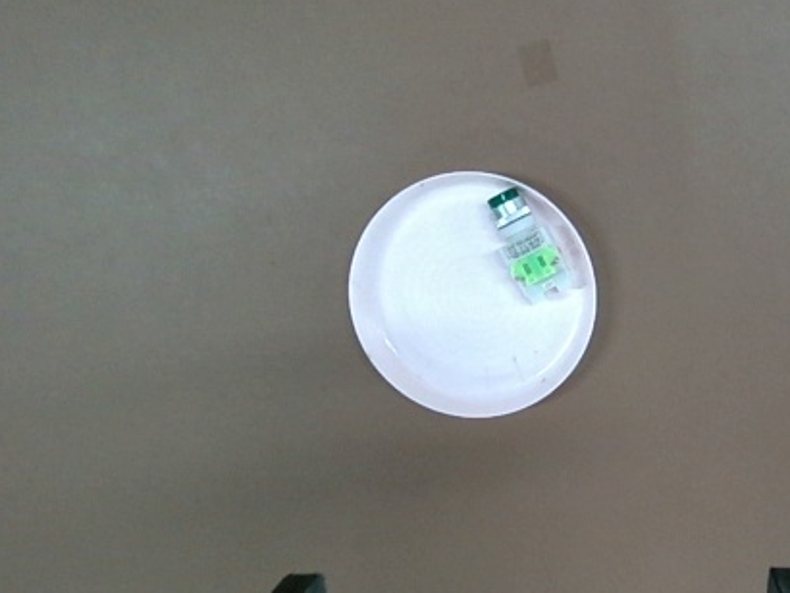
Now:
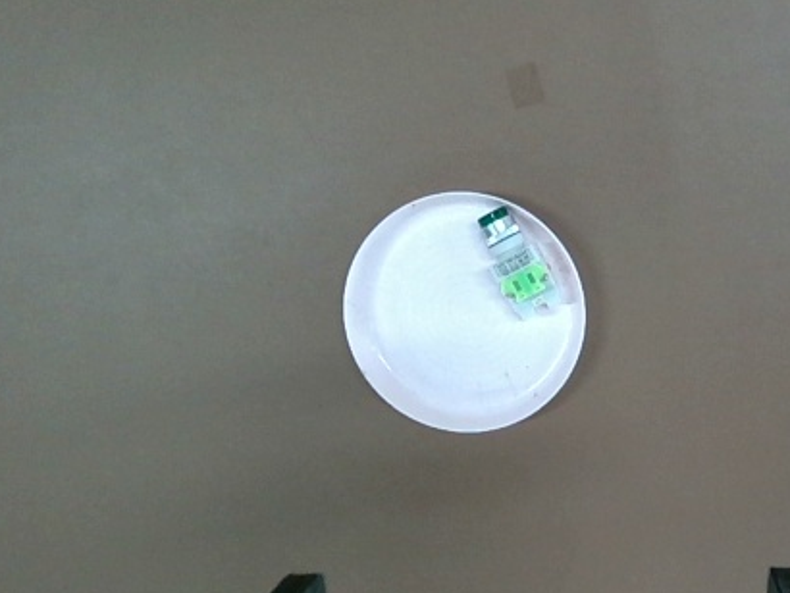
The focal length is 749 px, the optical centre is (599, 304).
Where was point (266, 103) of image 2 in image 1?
[272, 77]
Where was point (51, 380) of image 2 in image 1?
[48, 357]
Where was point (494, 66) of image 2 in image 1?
[506, 43]
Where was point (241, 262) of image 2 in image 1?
[244, 241]
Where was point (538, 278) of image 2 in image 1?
[549, 261]
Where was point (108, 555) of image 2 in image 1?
[106, 536]
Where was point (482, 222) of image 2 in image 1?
[492, 203]
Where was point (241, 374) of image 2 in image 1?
[243, 355]
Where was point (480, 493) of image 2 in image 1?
[485, 479]
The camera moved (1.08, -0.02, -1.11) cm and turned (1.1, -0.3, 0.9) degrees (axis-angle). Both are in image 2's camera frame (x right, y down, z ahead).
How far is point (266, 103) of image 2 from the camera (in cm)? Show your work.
Same point in image 1: (272, 77)
Lens distortion: small
With the camera's turn undone = (272, 77) rotated by (-1.1, 0.3, -0.9) degrees = (275, 98)
Shift in x = 275 - 266 = 9 px, too small to triangulate
Depth ≈ 56.4 cm
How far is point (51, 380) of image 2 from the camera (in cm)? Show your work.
Same point in image 1: (48, 357)
Lens distortion: small
With the camera's turn undone = (48, 357) rotated by (-1.1, 0.3, -0.9) degrees = (54, 380)
Shift in x = 54 - 51 = 3 px, too small to triangulate
Depth ≈ 60.5 cm
